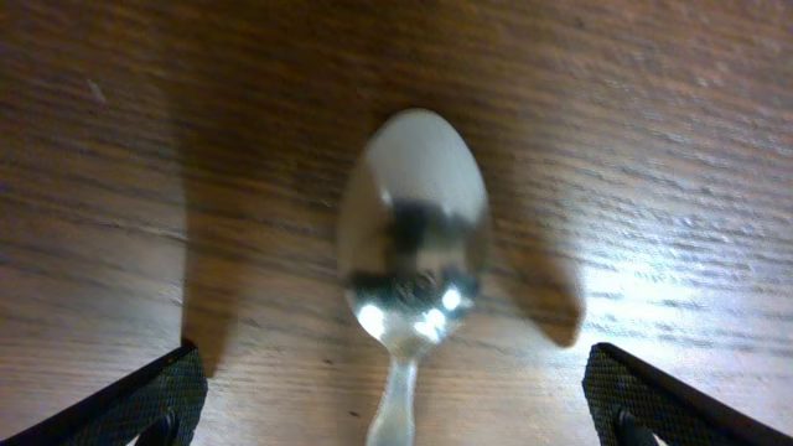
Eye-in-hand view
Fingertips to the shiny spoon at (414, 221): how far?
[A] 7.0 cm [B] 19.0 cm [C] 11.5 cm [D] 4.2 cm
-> D
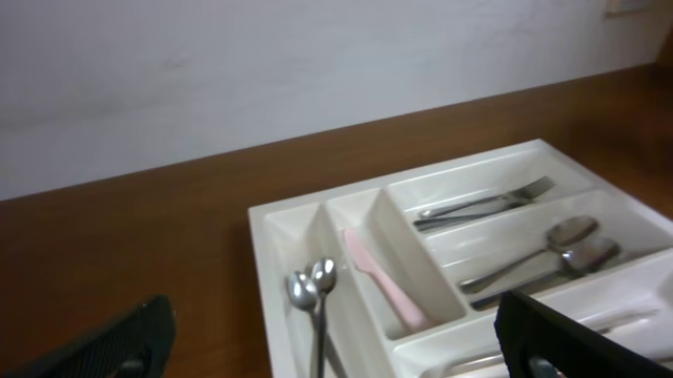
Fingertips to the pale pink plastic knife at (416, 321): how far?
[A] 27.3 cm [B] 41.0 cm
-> A
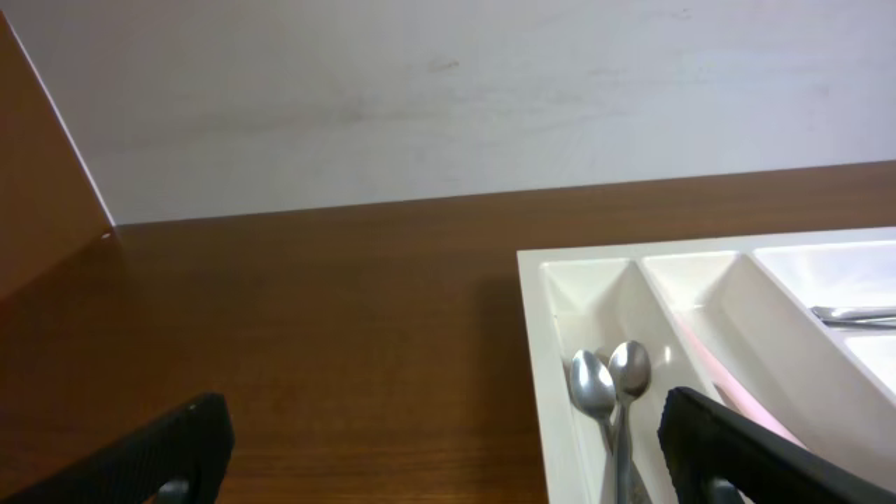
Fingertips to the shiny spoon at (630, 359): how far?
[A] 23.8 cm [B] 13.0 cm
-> A
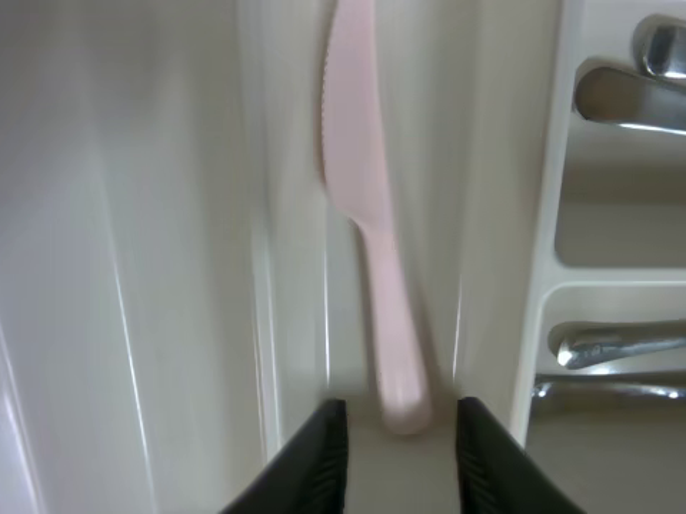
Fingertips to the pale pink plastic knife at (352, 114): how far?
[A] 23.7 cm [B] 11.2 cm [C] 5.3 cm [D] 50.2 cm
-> B
